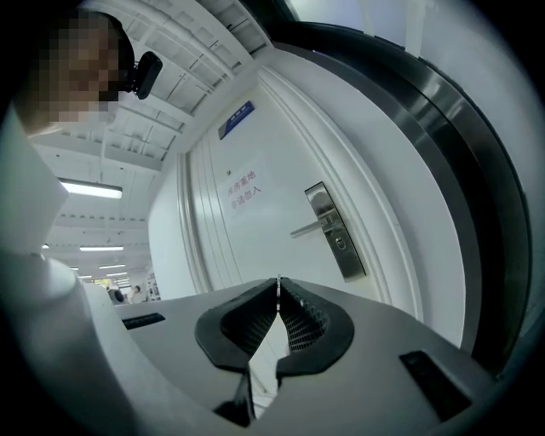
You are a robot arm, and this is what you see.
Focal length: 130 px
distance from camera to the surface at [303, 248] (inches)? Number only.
16.9

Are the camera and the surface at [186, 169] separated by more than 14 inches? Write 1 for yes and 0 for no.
1

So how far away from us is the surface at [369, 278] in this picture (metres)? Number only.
0.318

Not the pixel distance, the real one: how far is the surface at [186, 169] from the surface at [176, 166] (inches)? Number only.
5.6

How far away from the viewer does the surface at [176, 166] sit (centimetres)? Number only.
90.6

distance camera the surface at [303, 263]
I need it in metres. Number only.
0.425

